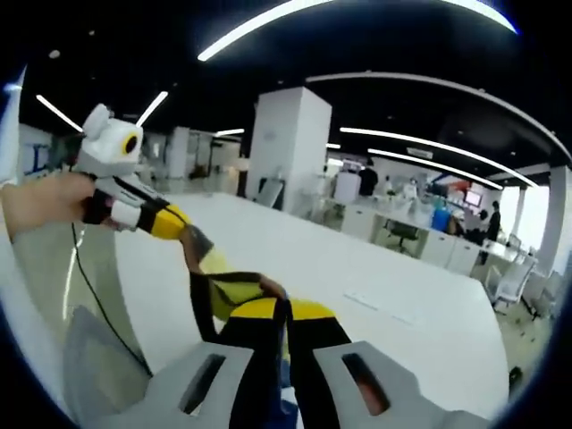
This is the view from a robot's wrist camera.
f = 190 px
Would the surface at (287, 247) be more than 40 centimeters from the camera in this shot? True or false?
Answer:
True.
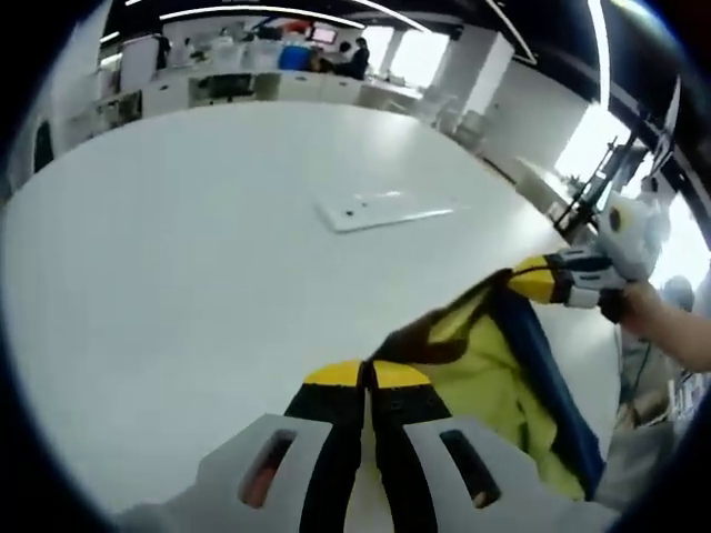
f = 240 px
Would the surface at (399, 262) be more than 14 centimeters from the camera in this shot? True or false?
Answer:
True.
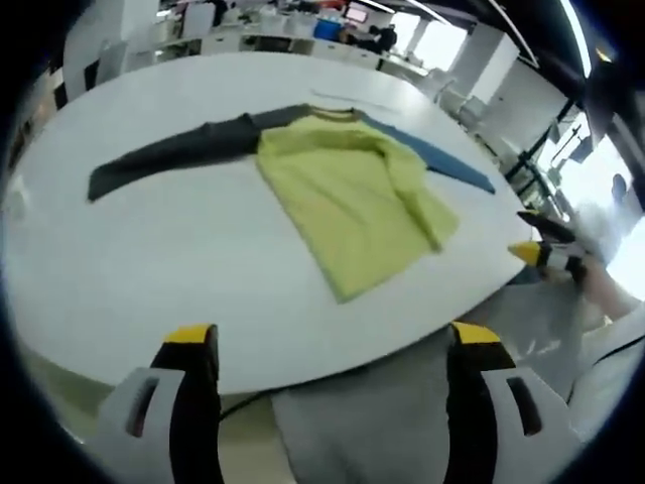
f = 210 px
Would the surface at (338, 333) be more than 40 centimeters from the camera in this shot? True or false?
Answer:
False.
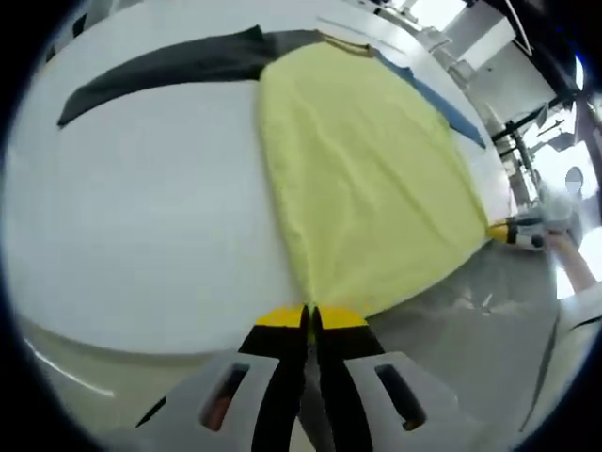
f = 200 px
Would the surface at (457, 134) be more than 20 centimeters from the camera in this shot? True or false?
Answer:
True.
